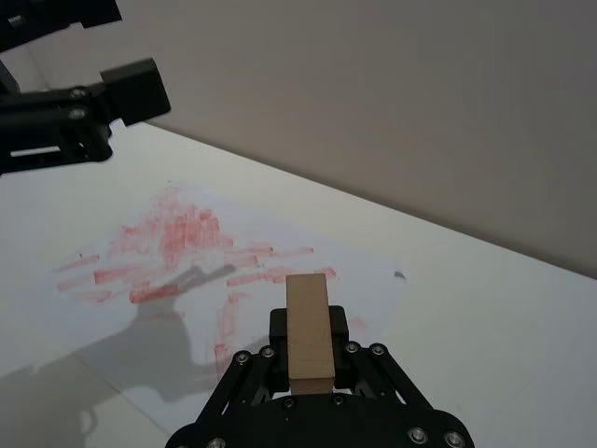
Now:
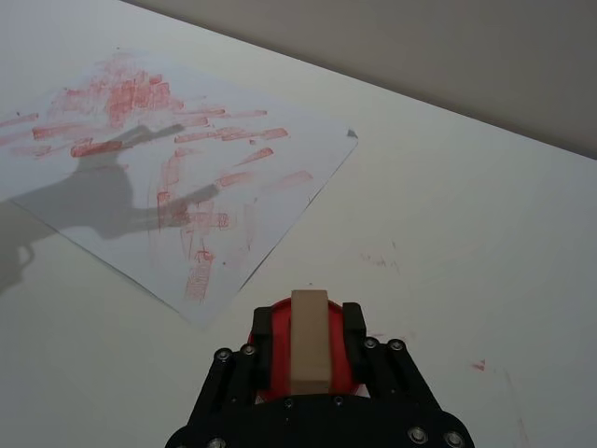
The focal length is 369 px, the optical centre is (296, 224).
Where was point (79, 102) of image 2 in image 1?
[136, 240]
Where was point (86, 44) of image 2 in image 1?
[141, 178]
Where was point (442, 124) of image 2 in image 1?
[487, 260]
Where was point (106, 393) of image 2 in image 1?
out of view
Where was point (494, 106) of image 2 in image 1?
[537, 242]
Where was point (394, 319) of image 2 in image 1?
out of view
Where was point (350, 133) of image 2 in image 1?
[397, 274]
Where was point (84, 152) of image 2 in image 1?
[142, 298]
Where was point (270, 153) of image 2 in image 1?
hidden
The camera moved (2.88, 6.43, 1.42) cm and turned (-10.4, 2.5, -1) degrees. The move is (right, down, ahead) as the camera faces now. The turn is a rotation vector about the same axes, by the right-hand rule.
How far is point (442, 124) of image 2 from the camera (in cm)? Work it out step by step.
Match in image 1: (487, 260)
Lens distortion: small
With the camera's turn undone = (487, 260) rotated by (10.4, -2.5, 1) degrees = (467, 196)
Parallax in y = 196 - 124 = 72 px
Pixels from centre = 196 - 224 = -28 px
Depth = (focal length * move down - pixels from centre * move ahead) / parallax = (369 * 6.43 - (-28) * 1.42) / 72 = (2372.67 - (-39.76)) / 72 = 2412.43 / 72 = 33.5 cm
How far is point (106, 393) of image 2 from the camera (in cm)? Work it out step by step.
Match in image 1: out of view, so can't triangulate
Depth ~ 19.6 cm
